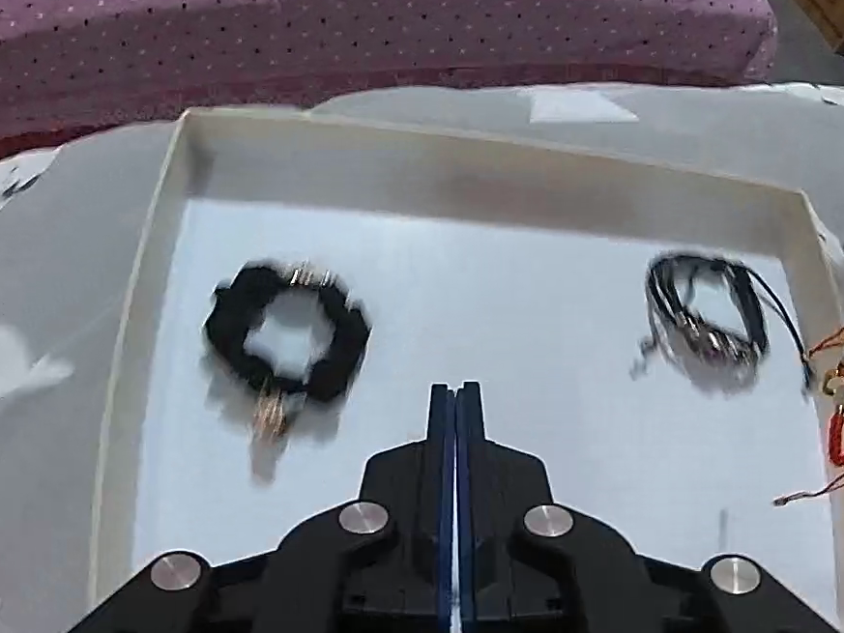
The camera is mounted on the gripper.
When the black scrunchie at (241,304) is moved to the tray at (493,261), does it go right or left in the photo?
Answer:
right
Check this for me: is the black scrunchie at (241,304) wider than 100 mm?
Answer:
No.
